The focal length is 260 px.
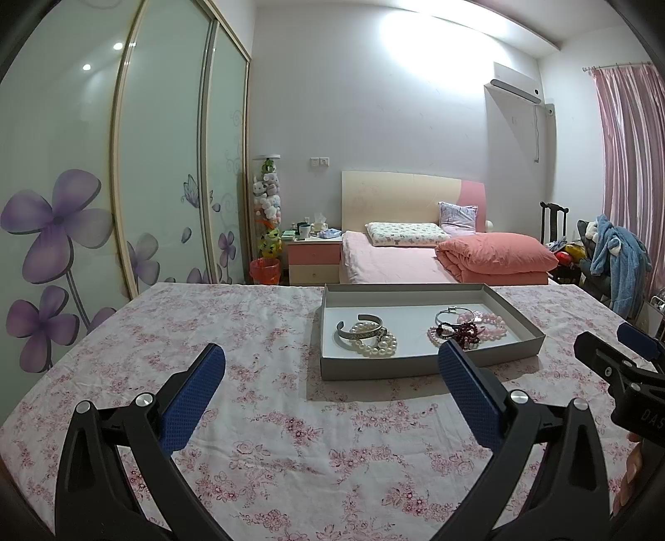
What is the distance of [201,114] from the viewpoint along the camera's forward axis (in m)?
1.230

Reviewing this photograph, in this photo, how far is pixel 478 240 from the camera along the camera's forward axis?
1327mm

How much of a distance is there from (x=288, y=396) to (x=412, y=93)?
266.5 centimetres

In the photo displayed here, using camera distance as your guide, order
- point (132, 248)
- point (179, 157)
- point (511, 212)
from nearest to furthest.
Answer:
point (132, 248) < point (179, 157) < point (511, 212)

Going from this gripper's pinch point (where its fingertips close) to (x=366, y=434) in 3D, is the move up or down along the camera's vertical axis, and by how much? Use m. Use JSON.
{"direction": "down", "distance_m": 0.120}

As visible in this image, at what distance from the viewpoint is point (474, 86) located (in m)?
1.900

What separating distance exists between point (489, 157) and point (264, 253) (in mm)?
2509

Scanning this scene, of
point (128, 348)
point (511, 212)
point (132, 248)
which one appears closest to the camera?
point (128, 348)

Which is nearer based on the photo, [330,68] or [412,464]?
[412,464]

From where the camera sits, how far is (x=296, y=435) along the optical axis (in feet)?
0.666

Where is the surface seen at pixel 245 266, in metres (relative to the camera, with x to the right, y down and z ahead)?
(-0.803, -0.040, 2.308)

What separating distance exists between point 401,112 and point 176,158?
77.98 inches

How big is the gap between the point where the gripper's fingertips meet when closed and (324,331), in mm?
250

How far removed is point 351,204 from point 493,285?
56.41 inches

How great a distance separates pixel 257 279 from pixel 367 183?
1274mm

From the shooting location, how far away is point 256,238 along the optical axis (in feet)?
7.452

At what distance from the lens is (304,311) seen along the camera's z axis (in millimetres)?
437

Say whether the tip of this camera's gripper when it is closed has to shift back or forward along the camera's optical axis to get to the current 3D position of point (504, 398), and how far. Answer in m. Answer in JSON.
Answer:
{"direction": "back", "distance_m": 0.070}

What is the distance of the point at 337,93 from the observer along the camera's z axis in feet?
6.507

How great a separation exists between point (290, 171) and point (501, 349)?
7.446ft

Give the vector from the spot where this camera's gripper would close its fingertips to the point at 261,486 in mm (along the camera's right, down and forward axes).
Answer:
(-57, 140, 16)

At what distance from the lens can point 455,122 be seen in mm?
2056

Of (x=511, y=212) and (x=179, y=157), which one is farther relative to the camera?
(x=511, y=212)

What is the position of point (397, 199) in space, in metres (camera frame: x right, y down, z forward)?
(0.598, -0.644, 2.241)

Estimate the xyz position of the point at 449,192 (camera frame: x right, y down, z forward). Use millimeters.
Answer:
(1130, -754, 2213)

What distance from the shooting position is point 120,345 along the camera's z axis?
0.292 metres

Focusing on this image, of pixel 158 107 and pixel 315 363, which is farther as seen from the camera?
pixel 158 107
